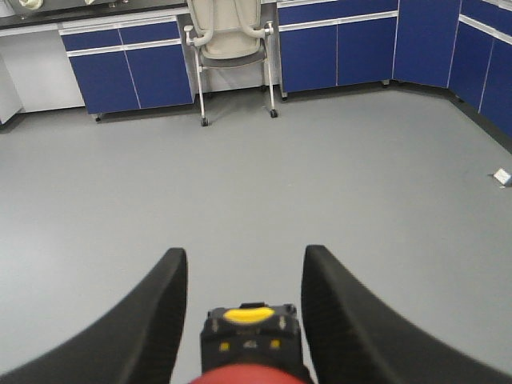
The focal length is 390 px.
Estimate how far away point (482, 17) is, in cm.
210.2
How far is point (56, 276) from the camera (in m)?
1.623
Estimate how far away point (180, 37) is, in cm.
264.0
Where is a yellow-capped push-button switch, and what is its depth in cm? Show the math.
Location: (248, 315)
Edges: (224, 317), (272, 314)
Span in the image = √((272 - 224)² + (317 - 314)²) = 48 px
True span ≈ 1.6 cm
Distance = focal length × true span / span in the image = 390 × 1.6 / 48 = 13.0 cm
